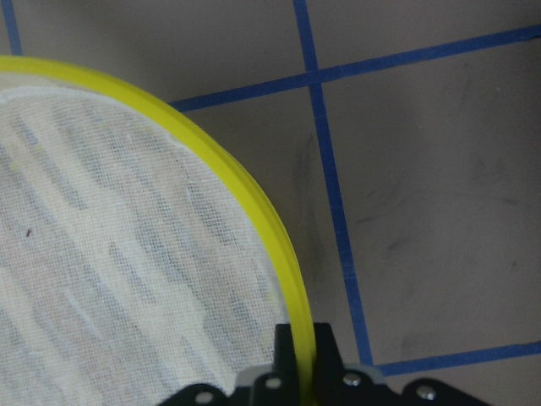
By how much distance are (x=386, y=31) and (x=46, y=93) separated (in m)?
0.247

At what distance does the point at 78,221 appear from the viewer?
166 millimetres

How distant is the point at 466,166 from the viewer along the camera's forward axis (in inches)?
11.81

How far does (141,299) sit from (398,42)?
26.2cm

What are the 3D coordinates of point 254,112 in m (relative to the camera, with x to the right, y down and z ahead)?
(-0.017, -0.071, 0.313)

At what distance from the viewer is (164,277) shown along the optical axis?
0.165 m

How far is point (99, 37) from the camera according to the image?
323 millimetres

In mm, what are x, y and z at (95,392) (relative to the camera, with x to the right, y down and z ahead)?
(-78, 83, 168)

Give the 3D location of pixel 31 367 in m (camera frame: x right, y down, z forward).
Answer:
(-0.106, 0.072, 0.168)

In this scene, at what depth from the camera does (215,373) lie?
0.163 meters

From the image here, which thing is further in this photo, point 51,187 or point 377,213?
point 377,213

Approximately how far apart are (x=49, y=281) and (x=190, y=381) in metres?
0.074

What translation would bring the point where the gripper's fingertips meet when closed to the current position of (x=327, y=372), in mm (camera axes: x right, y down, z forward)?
(5, -7, -39)

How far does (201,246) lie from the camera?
0.162 meters

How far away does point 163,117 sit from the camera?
12.8cm

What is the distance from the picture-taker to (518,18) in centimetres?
29.5

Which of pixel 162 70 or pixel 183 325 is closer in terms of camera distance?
pixel 183 325

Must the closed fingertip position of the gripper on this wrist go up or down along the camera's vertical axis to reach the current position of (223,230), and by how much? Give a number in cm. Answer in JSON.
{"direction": "up", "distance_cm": 4.8}

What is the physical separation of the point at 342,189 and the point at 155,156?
0.592 feet

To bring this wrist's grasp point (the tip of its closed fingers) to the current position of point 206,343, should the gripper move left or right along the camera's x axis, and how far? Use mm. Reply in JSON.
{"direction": "left", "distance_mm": 40}

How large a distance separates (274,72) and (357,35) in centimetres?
7.0

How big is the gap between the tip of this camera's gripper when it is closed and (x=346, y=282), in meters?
0.156

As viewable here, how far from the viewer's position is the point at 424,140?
302mm

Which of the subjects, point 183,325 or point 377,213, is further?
point 377,213
